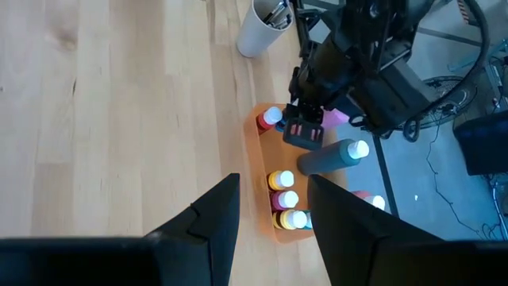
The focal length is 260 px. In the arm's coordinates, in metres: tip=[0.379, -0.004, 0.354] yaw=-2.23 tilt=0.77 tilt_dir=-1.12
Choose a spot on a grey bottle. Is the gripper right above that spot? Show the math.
Grey bottle: pixel (333, 155)
Going straight down, the gripper lands at: (172, 213)
Offset right in the picture ≈ 0.257 m
Offset up in the picture ≈ 0.101 m
Picture right, in the arm's axes = (cos(yaw), sin(yaw)) = (cos(-2.23), sin(-2.23)) = (-0.612, -0.790)
Picture up, in the arm's axes = (-sin(yaw), cos(yaw)) = (0.790, -0.612)
Move = offset right × picture right + offset up × picture up = 0.257 × (-0.612, -0.790) + 0.101 × (0.790, -0.612) = (-0.077, -0.265) m
Goal = tip + move = (0.379, -0.004) + (-0.077, -0.265) = (0.302, -0.269) m
Length of the move = √((-0.077)² + (-0.265)²) = 0.276 m
Lined up (within 0.02 m)? 0.276 ≥ 0.02, so no
